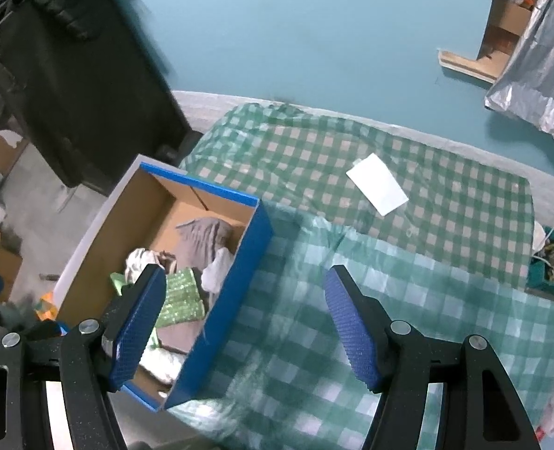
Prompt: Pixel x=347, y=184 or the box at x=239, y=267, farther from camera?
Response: pixel x=347, y=184

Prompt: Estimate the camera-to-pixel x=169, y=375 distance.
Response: 13.7 inches

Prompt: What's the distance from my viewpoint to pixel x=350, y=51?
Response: 26.2 inches

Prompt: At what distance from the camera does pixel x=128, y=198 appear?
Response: 16.8 inches

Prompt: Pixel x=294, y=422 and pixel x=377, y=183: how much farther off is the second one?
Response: 19.2 inches

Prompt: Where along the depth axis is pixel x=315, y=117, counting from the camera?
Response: 36.8 inches

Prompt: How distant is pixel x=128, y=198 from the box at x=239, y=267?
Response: 8.9 inches

